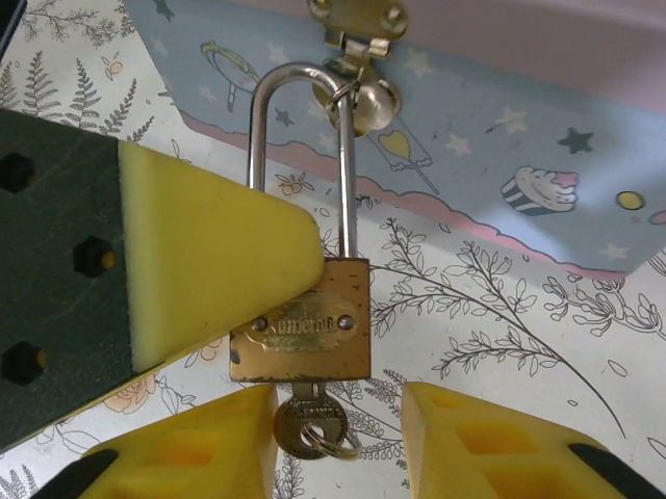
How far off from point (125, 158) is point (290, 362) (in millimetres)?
47

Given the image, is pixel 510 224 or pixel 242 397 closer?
pixel 242 397

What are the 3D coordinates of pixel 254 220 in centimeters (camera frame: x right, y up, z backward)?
(-1.5, 0.5, -7.3)

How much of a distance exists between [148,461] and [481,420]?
56mm

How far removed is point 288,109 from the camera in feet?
0.439

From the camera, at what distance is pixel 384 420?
0.148m

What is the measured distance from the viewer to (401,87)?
10.0cm

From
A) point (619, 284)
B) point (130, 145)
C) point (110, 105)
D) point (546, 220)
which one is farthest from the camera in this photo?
point (110, 105)

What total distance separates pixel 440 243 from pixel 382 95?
0.079m

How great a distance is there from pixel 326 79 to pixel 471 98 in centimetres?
3.5

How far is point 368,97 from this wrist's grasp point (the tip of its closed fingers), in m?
0.073

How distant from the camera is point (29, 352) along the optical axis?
5.6cm

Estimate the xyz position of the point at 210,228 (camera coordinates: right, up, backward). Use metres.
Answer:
(-0.021, 0.003, -0.067)

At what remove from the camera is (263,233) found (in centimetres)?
7.4

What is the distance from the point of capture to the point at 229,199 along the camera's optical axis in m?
0.071

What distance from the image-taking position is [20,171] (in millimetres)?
59

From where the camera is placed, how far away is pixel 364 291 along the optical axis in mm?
85

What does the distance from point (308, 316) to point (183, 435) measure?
0.031 meters

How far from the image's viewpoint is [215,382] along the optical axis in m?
0.164

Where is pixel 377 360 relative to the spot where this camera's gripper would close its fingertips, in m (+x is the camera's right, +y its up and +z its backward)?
(0.014, -0.007, -0.061)

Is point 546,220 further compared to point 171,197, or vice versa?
point 546,220

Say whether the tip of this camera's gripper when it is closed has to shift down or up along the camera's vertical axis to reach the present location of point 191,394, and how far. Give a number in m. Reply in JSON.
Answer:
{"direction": "down", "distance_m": 0.023}

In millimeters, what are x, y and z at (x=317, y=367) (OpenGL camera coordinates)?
(-4, -24, -81)

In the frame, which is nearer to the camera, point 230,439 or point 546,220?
point 230,439

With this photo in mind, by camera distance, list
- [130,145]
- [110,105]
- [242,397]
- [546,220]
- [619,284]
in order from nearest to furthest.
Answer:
[130,145]
[242,397]
[546,220]
[619,284]
[110,105]

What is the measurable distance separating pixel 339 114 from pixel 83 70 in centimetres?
20.3

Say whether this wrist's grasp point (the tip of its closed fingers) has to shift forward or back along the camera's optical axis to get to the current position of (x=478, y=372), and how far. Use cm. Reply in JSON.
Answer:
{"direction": "forward", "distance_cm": 5.4}
